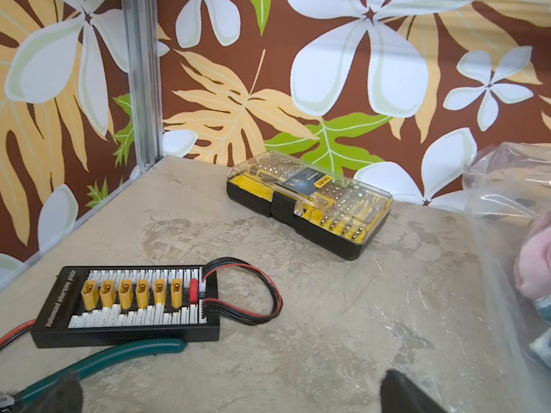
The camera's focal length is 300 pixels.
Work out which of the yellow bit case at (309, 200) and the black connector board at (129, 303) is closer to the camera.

the black connector board

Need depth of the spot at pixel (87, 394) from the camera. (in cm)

about 18.3 centimeters

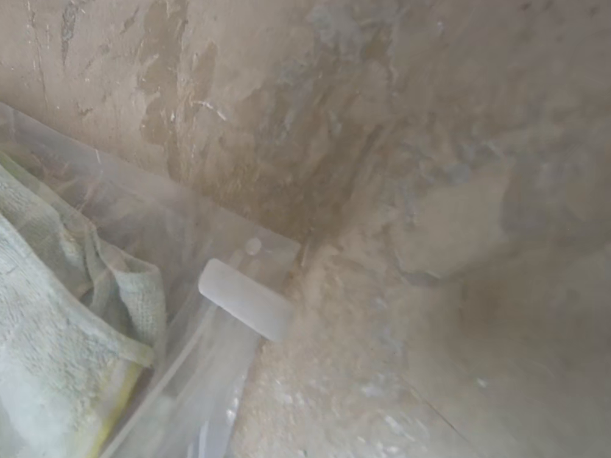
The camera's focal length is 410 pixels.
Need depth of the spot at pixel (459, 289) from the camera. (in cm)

about 13.9 centimeters

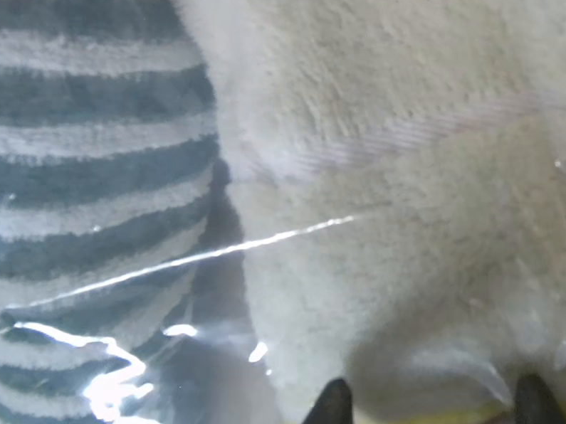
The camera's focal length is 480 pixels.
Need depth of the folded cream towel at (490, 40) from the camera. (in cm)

about 6.9 centimeters

